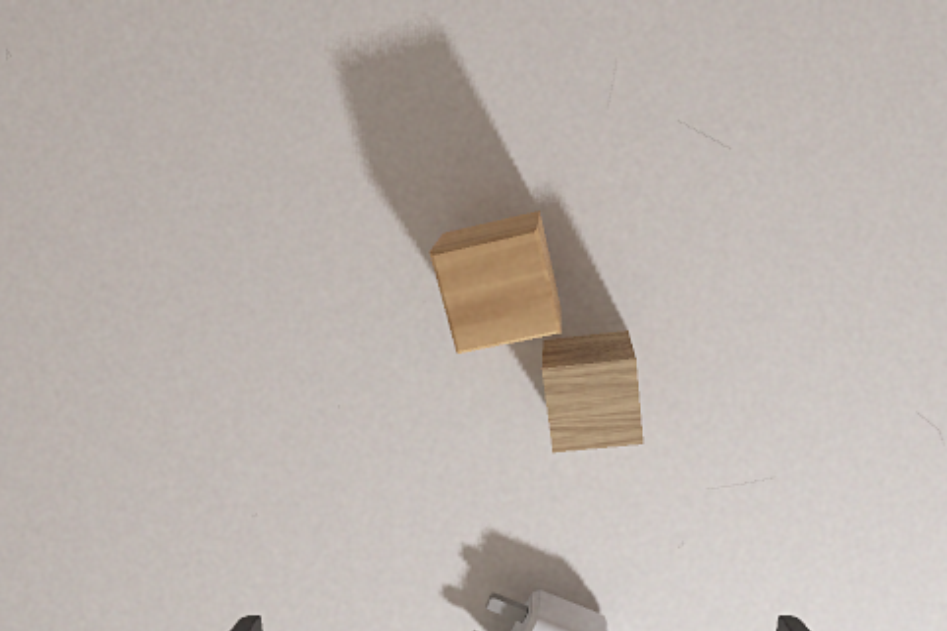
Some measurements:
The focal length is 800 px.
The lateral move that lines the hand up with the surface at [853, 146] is 11.7 cm to the right.
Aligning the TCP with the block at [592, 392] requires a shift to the right.
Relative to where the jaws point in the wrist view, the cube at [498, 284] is 0.7 cm up.
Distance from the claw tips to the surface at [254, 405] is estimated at 24.8 cm.
